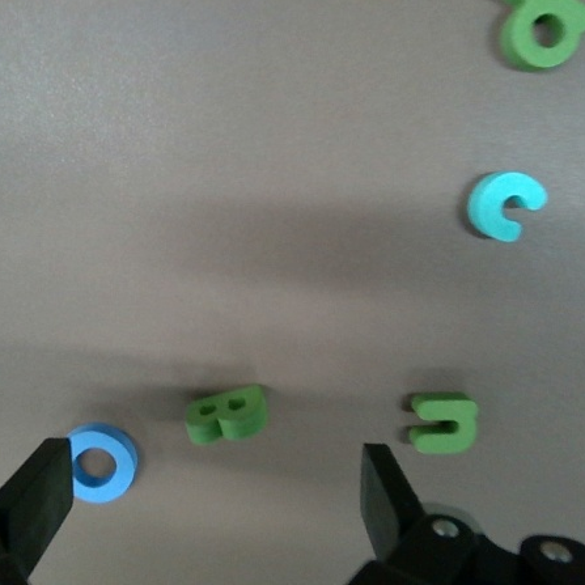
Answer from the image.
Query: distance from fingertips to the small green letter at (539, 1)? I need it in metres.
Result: The separation between the fingertips and the small green letter at (539, 1) measures 0.191 m.
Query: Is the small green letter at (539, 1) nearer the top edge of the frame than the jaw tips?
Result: Yes.
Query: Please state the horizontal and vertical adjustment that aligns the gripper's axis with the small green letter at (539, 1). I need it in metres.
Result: Aligning the claw with the small green letter at (539, 1) in the gripper's own frame takes 0.109 m right and 0.155 m up.
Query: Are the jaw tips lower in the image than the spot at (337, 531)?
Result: No.
